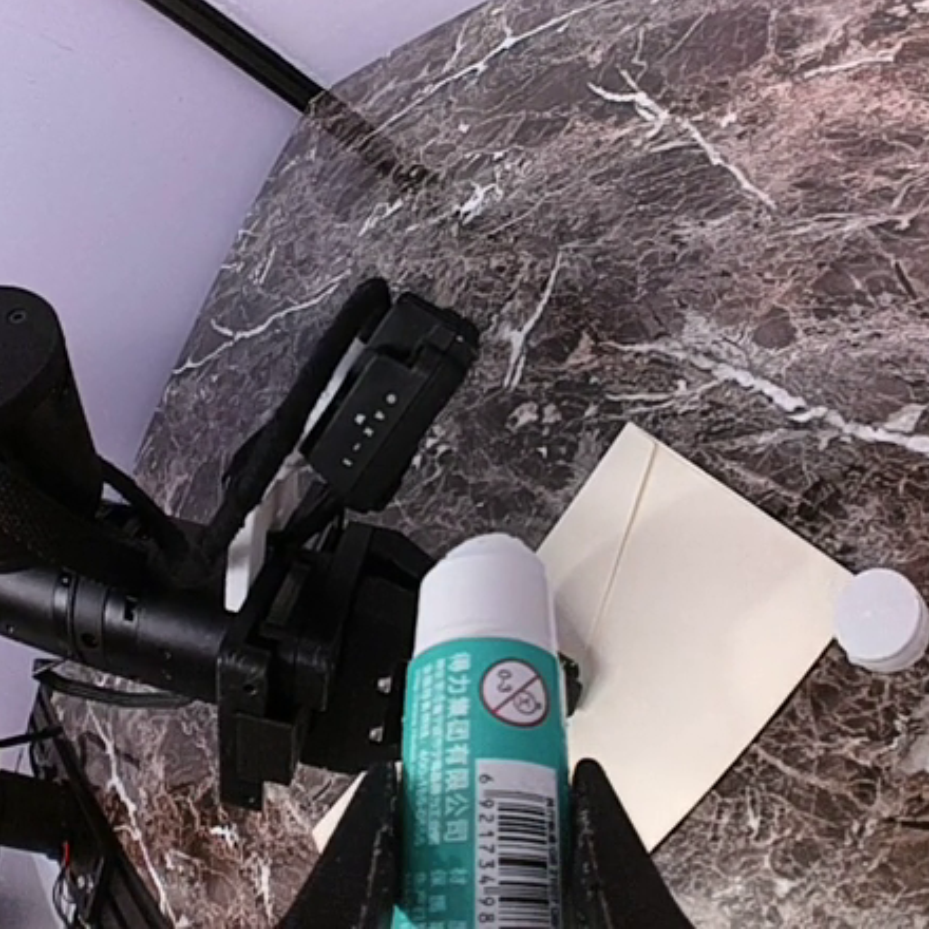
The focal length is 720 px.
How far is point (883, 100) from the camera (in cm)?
23.4
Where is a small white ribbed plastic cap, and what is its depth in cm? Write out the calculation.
Pixel: (488, 590)
Edges: (421, 594), (550, 594)
Span in the image = 550 - 421 = 129 px
Actual span ≈ 1.9 cm
Distance = focal length × actual span / span in the image = 720 × 1.9 / 129 = 10.6 cm
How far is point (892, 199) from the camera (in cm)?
21.8
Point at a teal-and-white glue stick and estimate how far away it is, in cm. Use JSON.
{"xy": [484, 729], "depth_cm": 8.6}
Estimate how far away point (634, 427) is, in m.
0.259
